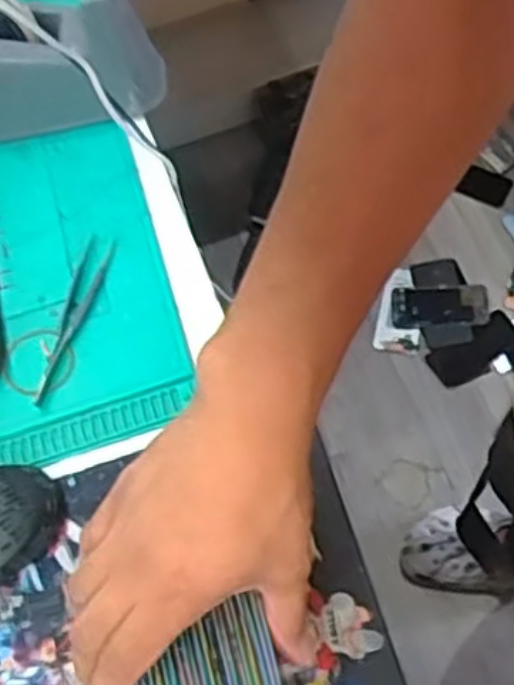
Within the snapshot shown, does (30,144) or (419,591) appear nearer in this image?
(30,144)

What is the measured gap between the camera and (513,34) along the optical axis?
1.173 ft

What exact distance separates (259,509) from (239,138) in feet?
4.193

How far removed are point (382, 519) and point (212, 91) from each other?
2.574ft

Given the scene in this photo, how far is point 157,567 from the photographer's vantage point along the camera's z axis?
1.311 ft

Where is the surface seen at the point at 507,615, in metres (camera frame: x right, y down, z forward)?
(0.338, 0.368, 1.181)

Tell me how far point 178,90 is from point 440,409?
0.721 metres

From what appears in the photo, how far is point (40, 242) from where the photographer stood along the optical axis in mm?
647

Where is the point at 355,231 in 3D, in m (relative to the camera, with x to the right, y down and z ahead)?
(0.041, -0.046, 0.363)

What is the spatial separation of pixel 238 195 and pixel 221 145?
110mm

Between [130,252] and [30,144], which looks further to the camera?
[30,144]

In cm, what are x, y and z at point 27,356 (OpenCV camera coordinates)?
(-15.0, 0.9, 60.8)

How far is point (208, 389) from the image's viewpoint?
402mm

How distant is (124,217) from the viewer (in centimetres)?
62.6

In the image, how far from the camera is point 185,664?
430 millimetres

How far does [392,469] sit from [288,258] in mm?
979

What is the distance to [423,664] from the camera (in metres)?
1.183

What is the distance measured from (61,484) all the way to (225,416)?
0.642 ft

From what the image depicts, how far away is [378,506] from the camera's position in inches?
50.67

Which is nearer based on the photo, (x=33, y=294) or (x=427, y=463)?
(x=33, y=294)

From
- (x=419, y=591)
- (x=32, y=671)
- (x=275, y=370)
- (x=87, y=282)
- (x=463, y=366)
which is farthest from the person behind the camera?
(x=463, y=366)

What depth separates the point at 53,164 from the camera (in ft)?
2.224

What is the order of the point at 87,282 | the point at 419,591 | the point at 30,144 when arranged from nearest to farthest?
the point at 87,282 → the point at 30,144 → the point at 419,591
